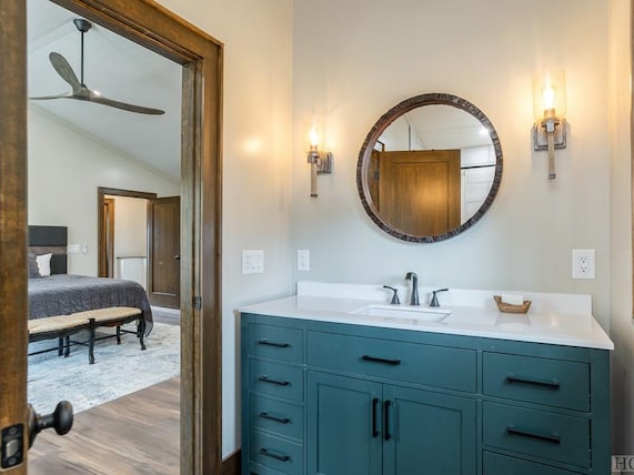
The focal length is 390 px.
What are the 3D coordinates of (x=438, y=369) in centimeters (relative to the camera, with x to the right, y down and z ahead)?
(47, 51, 149)

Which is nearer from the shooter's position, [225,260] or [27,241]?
[27,241]

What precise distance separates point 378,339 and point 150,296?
6488mm

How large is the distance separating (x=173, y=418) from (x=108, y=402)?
65 cm

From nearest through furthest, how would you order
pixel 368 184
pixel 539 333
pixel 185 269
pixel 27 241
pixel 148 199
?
pixel 27 241 < pixel 539 333 < pixel 185 269 < pixel 368 184 < pixel 148 199

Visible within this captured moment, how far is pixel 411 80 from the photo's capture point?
2.14m

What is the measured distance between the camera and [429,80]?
82.4 inches

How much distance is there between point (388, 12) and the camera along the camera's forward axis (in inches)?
86.5

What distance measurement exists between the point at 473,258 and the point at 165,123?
4.58 m

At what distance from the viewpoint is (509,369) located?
1367 mm

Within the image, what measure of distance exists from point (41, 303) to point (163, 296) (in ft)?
9.80

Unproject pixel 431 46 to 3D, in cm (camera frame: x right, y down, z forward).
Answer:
(62, -104, 209)

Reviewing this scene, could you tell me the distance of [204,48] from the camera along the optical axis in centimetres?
182

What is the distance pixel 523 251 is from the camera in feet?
6.10

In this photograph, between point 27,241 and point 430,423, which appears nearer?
point 27,241

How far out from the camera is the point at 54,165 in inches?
214

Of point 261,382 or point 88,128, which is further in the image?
point 88,128

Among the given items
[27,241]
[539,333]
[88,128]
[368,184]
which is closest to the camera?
[27,241]

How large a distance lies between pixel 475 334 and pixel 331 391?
67 centimetres

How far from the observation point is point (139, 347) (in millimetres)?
4472

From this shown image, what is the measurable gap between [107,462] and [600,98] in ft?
10.3

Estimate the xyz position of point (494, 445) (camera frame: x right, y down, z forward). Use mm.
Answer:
(643, 753, 1382)

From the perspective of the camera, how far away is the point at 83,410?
288 cm
